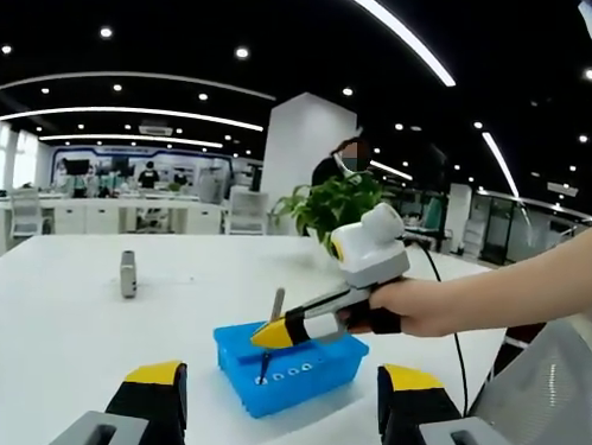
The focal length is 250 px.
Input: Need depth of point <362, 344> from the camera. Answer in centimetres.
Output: 28.4 cm
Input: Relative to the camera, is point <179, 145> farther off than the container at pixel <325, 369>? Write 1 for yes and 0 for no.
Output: 1
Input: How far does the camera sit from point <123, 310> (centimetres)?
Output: 34.9 cm
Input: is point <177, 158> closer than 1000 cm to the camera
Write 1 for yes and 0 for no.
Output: 1
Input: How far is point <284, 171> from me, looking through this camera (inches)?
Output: 136.6 in
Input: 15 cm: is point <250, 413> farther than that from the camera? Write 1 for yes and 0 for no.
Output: 1
